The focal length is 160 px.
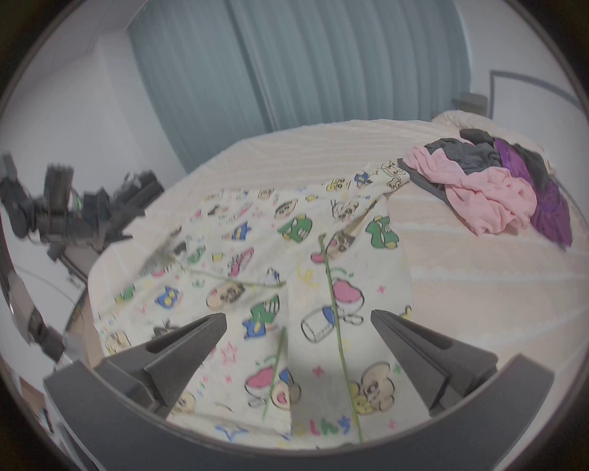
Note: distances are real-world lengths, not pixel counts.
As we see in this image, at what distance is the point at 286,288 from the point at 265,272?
0.121 feet

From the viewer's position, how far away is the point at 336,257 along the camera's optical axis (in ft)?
0.586

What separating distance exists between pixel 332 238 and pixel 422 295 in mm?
123

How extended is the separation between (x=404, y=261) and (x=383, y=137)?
22.56 inches

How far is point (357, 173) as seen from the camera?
30.5cm

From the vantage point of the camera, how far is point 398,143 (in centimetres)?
43.0

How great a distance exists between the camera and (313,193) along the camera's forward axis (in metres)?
0.298

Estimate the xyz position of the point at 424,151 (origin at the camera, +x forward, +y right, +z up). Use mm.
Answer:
(253, 279, 180)

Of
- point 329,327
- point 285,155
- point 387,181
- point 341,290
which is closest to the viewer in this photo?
point 329,327

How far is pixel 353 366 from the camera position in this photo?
10.2 cm

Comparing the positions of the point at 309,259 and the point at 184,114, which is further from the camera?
the point at 184,114

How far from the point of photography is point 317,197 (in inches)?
11.11

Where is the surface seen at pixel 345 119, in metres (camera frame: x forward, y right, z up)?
(1.076, 0.415, 0.942)

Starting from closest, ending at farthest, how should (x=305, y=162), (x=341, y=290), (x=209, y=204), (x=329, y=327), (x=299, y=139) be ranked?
1. (x=329, y=327)
2. (x=341, y=290)
3. (x=209, y=204)
4. (x=305, y=162)
5. (x=299, y=139)

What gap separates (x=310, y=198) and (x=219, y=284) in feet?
0.675

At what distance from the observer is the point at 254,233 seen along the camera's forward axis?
0.259m

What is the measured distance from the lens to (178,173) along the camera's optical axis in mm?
1885

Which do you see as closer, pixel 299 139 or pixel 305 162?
pixel 305 162

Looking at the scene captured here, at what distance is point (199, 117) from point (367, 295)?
212.9cm

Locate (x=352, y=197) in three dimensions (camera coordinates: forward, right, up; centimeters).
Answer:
(24.9, 9.7, 6.4)

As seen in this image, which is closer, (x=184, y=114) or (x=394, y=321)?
(x=394, y=321)

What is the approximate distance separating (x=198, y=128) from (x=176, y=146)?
0.563 metres

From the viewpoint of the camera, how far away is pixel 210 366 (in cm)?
12.4
